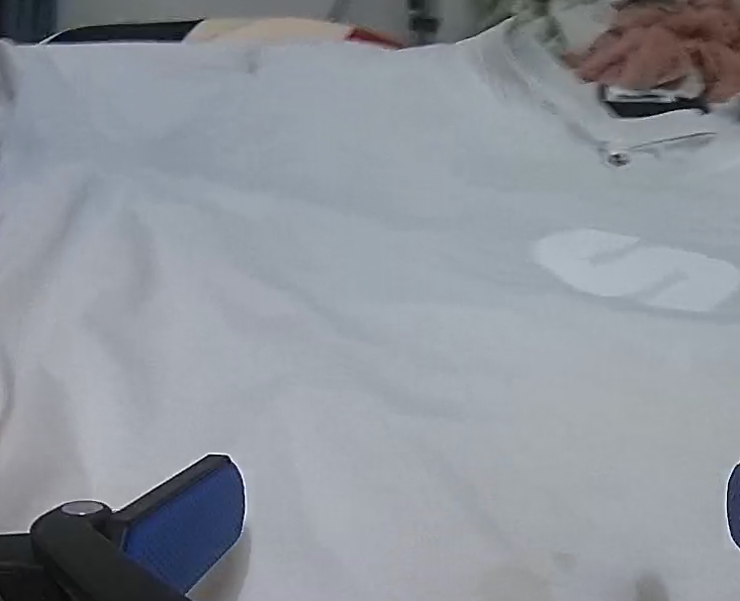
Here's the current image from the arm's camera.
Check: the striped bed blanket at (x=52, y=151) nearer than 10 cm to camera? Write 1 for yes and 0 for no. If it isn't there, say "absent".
absent

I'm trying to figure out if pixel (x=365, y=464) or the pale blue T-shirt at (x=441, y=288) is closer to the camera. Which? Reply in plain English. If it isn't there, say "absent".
Pixel (x=365, y=464), by the look of it.

